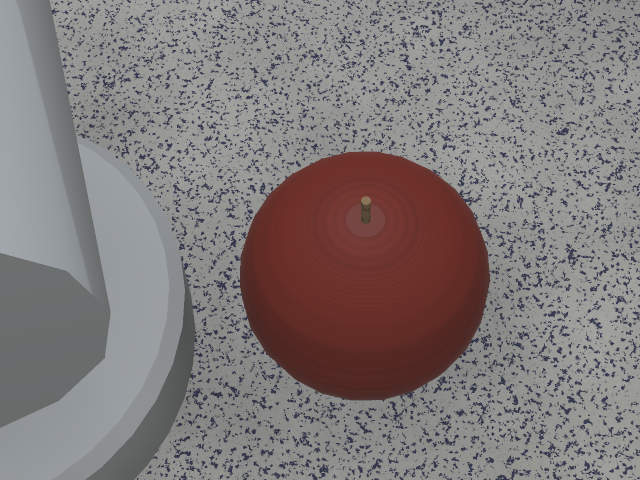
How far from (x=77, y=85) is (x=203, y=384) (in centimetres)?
12.1

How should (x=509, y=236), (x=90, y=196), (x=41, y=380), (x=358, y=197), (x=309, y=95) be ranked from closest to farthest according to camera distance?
(x=41, y=380) < (x=358, y=197) < (x=90, y=196) < (x=509, y=236) < (x=309, y=95)

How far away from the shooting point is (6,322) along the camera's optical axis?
0.810 feet

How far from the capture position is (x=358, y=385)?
0.33m

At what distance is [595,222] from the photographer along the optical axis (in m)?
0.39

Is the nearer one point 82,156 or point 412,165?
point 412,165

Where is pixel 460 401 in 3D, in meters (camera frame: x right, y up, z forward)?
(0.042, -0.048, 0.364)

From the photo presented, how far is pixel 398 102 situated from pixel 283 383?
0.11 metres

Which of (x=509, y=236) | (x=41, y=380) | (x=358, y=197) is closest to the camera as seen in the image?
(x=41, y=380)

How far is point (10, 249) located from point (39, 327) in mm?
32

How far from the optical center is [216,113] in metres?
0.41

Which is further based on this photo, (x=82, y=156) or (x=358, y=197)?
(x=82, y=156)

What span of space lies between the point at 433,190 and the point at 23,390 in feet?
0.40

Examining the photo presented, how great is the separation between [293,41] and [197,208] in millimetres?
74

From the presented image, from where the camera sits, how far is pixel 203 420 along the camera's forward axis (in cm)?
36.3

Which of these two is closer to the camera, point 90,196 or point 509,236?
point 90,196

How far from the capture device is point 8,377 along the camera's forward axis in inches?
10.60

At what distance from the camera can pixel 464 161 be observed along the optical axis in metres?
0.40

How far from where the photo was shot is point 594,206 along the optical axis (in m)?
0.40

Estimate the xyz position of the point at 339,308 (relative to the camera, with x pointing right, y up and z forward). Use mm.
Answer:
(5, -18, 315)

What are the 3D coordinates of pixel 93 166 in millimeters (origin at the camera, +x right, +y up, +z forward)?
(-68, 22, 365)

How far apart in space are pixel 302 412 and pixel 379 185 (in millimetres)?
79

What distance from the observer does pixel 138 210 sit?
1.172 ft
